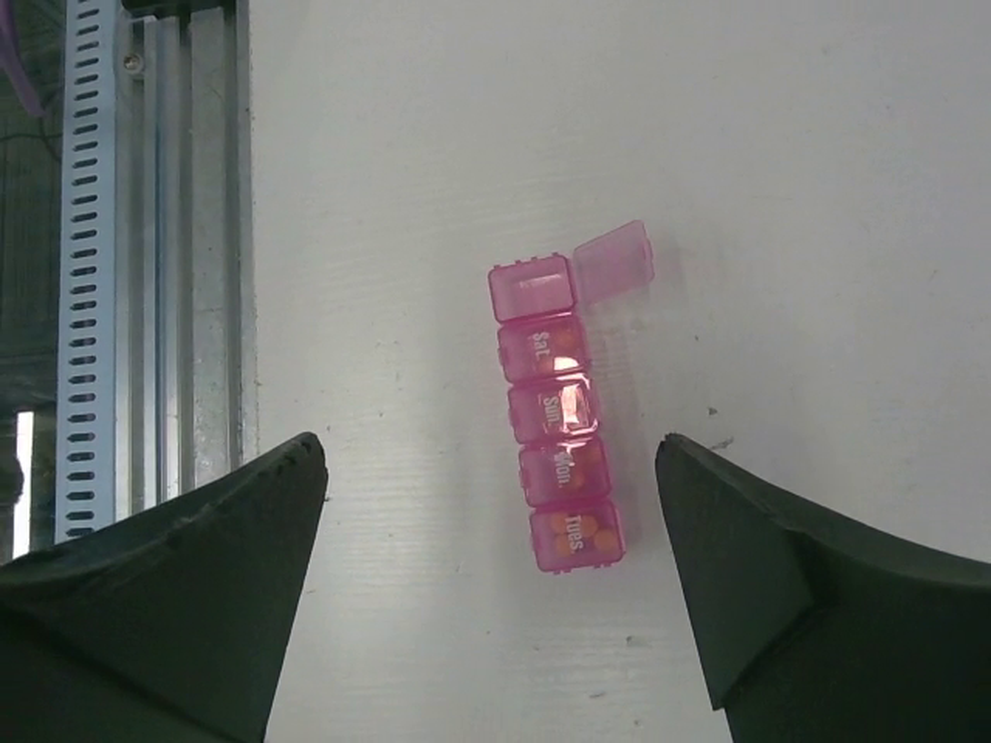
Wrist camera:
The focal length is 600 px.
The scene depth at the pink pill organiser near x=542, y=294 is 279mm.
Measured from the camera, the lid near x=613, y=263 is 287mm away.
The left/right gap between the gripper fingers and the lid near x=613, y=263 measures 56mm to the right.
